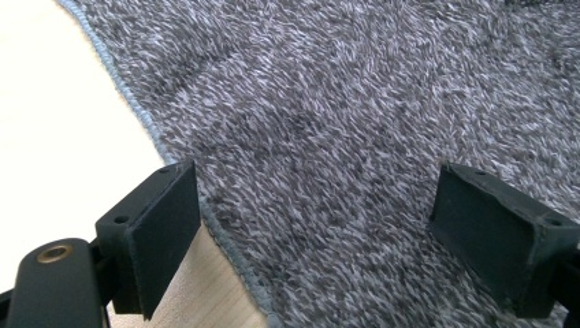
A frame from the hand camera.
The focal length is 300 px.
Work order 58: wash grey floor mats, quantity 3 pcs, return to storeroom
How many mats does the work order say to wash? The work order says to wash 3 pcs.
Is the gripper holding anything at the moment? Nothing held between the jaws
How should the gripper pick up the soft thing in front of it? Pinch it gently along the stitched edge or a raised fold, then lift slowly so that it doesn't slip.
In this picture, how far from the camera is point [167, 222]? No need to be exact. 0.07 metres.
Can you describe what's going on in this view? A dark grey, flecked piece of fabric with a blue-grey stitched edge lies spread over a pale surface. Two black gripper jaws reach in from the lower left and right, open above it. The light is bright on the left side, where the surface looks nearly white.
Q: distance between point [43, 142] and the cloth @ [354, 116]? No need to be exact. 0.13 metres.
Give me the depth of point [153, 279]. No need to be exact. 0.07 metres.
From this vantage point, how far off is the cloth @ [354, 116]? No need to be exact. 0.12 metres.
